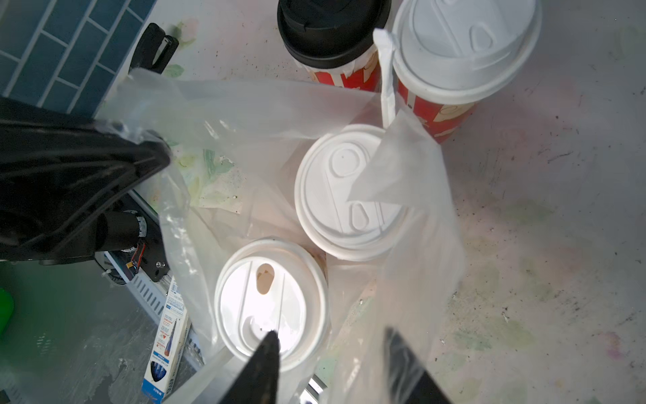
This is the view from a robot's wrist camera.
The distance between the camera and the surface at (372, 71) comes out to 21 centimetres.
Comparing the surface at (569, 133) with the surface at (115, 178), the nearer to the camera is the surface at (115, 178).
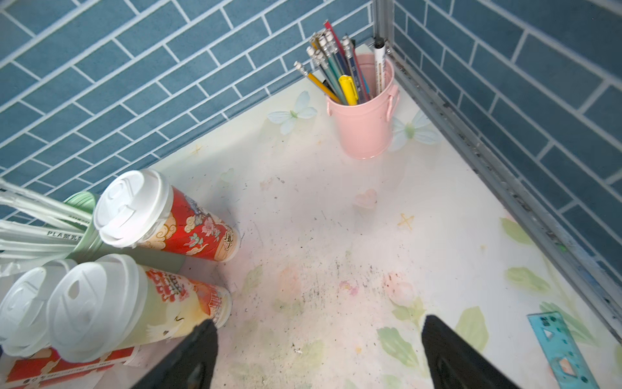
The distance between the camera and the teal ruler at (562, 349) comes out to 23 centimetres.
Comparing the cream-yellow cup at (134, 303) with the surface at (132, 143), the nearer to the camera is the cream-yellow cup at (134, 303).
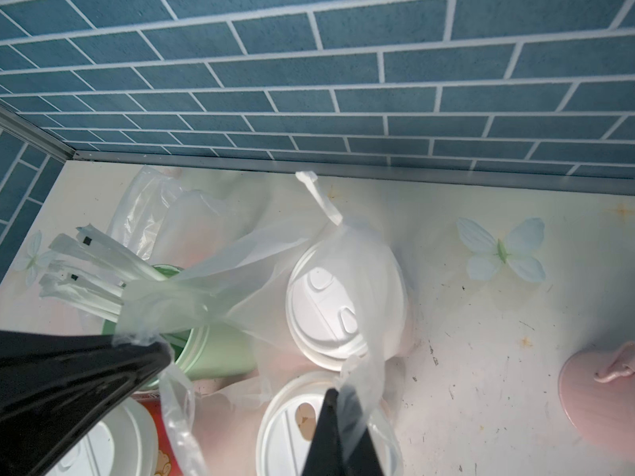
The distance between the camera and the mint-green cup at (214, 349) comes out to 27 centimetres.
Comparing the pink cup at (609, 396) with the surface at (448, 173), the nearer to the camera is the pink cup at (609, 396).
